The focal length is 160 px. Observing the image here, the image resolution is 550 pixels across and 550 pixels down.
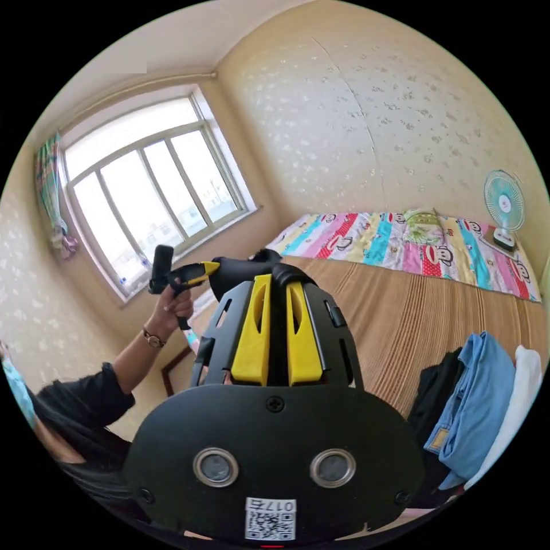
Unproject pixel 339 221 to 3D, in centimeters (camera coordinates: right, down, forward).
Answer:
(54.9, -50.6, 125.9)

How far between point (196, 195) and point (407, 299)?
1.867 m

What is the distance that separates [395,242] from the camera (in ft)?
2.621

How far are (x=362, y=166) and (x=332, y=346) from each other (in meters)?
1.445

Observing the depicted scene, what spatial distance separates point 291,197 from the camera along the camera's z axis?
1630 millimetres

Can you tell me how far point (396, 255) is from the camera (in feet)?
2.383

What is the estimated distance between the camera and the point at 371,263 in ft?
2.447

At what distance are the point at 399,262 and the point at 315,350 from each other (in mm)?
880

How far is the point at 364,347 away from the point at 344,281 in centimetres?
34.9

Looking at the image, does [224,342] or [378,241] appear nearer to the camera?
[224,342]

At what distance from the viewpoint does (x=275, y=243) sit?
1.410m

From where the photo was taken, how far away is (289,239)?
52.93 inches

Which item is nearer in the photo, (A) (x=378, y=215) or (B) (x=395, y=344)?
(B) (x=395, y=344)

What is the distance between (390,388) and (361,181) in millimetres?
1381

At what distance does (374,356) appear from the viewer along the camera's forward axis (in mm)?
419

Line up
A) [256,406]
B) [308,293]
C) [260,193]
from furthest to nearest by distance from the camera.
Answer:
[260,193] → [308,293] → [256,406]

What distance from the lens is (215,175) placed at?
4.848 feet

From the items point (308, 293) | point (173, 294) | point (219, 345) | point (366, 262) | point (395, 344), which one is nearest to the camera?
point (219, 345)

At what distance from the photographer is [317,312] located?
8.6 centimetres

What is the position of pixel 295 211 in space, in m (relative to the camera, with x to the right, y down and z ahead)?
(0.233, -0.785, 1.726)

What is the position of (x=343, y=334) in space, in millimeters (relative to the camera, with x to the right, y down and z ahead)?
(34, 27, 74)

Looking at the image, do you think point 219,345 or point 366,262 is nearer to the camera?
point 219,345

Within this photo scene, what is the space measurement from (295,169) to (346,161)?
0.541 m
